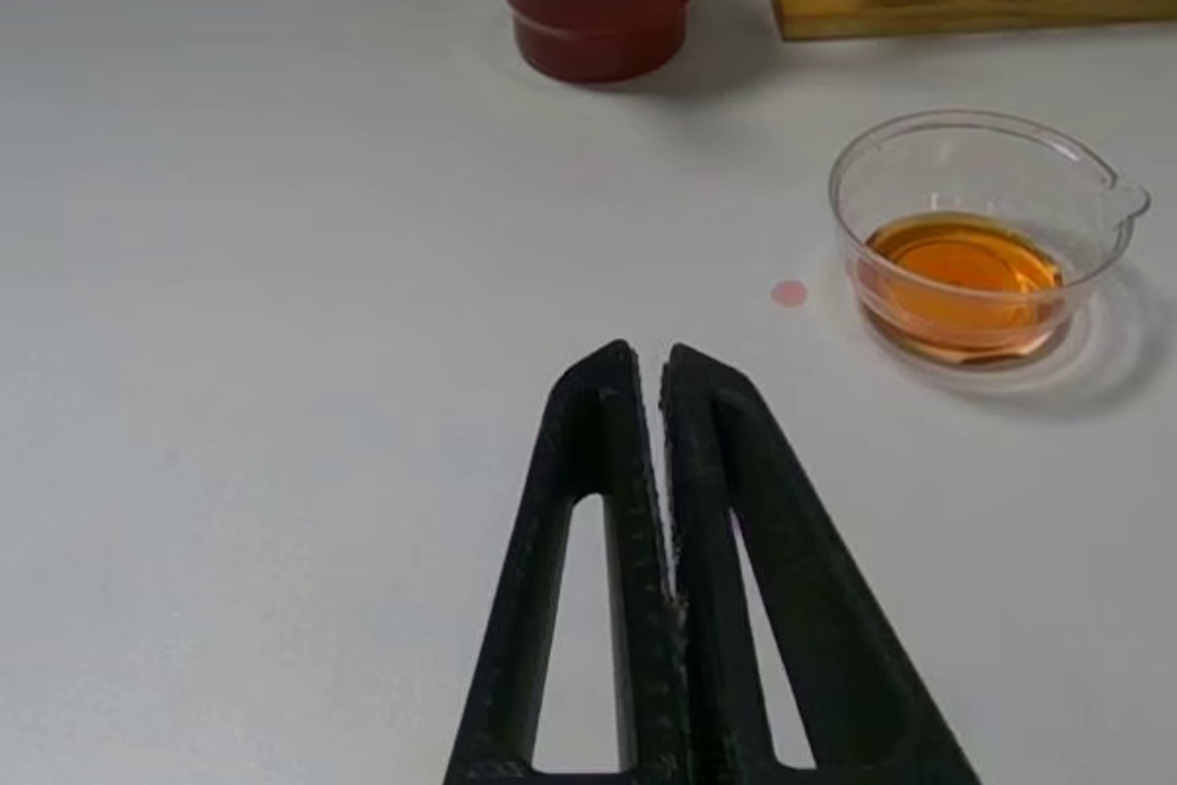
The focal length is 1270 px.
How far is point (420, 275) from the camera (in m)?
0.43
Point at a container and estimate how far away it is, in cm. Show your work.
Pixel: (980, 134)
Edges: (849, 147), (1080, 305)
Apparent span = √((1080 − 849)² + (305 − 147)²) = 280 px
Real span ≈ 8.8 cm
Distance = focal length × real span / apparent span = 1270 × 8.8 / 280 = 39.9 cm
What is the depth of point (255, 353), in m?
0.41
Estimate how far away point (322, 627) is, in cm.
33.6
